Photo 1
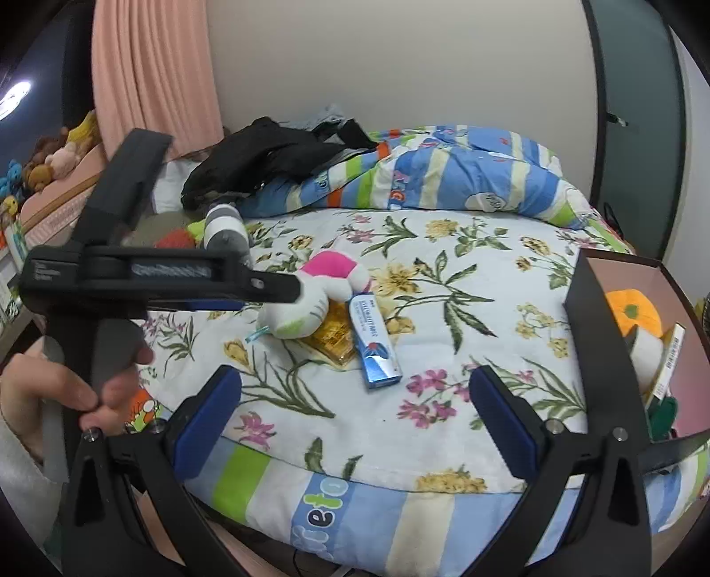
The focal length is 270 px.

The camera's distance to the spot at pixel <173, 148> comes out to 0.991 metres.
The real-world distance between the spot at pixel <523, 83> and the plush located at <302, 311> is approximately 1.438 metres.
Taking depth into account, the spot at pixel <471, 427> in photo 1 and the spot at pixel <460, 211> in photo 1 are 0.629 metres apart.
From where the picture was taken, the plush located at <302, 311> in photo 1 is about 0.323 metres away.
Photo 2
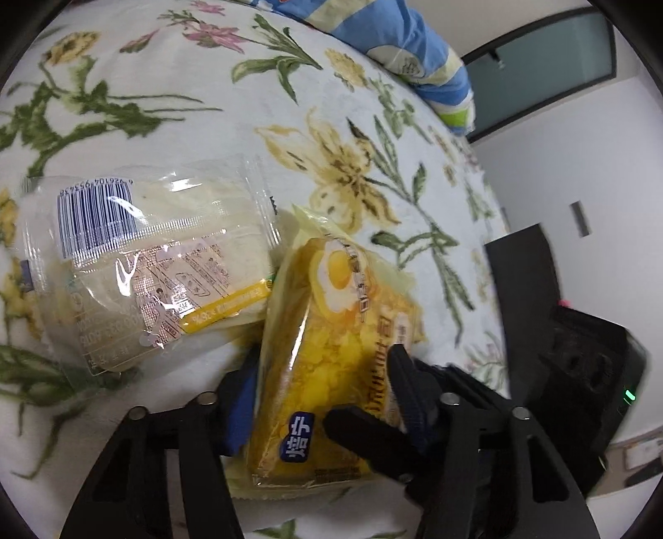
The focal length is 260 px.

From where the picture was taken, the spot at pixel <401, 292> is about 0.154 metres away.
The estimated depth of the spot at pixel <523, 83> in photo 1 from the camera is 0.844 metres.
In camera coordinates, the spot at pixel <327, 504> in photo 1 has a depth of 0.210 metres.
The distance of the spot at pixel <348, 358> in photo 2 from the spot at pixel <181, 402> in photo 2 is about 0.076 metres.
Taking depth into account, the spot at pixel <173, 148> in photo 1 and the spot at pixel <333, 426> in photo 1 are 1.419 metres apart.
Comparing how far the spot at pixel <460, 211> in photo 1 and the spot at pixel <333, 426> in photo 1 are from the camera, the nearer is the spot at pixel <333, 426> in photo 1.
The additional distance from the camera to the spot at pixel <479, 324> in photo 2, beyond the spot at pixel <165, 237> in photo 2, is 0.195 metres.
